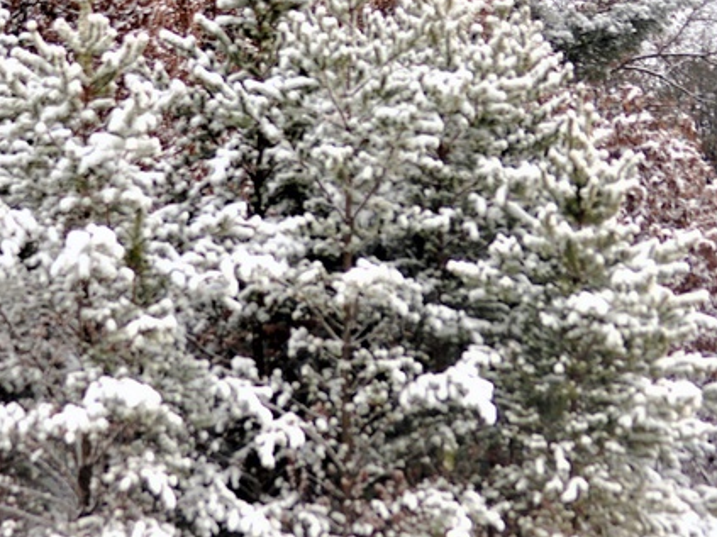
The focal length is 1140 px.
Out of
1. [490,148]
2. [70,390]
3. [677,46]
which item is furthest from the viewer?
[677,46]

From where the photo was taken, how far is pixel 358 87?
31.2 ft

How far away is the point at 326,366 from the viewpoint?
981cm

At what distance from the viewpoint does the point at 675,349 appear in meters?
9.86

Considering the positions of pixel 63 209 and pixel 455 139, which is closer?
pixel 63 209

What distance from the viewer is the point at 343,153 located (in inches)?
355

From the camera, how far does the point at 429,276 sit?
397 inches

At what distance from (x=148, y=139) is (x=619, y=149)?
6595 millimetres

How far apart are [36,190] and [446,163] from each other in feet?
11.6

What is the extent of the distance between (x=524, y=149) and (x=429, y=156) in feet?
3.18

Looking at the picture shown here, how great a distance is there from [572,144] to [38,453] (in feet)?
15.9

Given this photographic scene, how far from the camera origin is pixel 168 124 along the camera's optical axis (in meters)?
11.1

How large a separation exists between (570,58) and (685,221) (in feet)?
17.1

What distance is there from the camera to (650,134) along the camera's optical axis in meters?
13.3

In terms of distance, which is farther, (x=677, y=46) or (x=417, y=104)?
(x=677, y=46)

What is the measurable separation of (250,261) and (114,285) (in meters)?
1.04

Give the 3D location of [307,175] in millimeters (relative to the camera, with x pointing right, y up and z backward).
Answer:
(-433, 793, -9688)

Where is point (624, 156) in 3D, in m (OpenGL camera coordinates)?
(2.11, 0.89, -9.15)

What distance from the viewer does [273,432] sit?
8.62 meters

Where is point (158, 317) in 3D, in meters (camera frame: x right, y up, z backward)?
(-1.47, -0.36, -8.39)

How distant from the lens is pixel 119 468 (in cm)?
839

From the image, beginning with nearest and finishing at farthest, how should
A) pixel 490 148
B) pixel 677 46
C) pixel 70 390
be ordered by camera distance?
pixel 70 390 < pixel 490 148 < pixel 677 46

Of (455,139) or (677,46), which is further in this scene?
(677,46)
